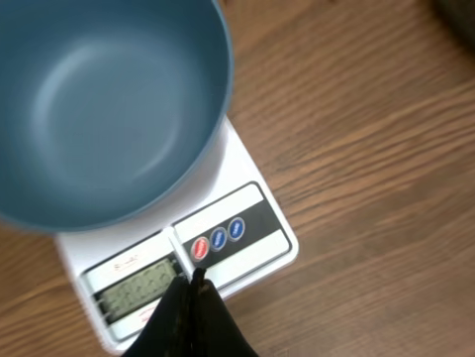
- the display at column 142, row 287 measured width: 21 mm.
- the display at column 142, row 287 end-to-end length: 57 mm.
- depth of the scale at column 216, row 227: 226 mm.
